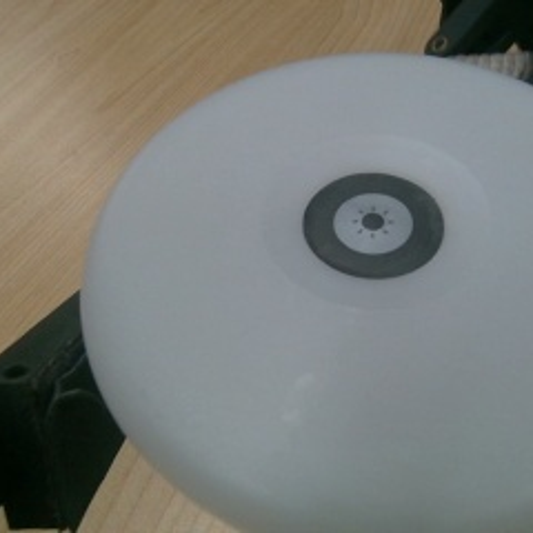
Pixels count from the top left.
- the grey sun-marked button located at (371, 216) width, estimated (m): 0.011
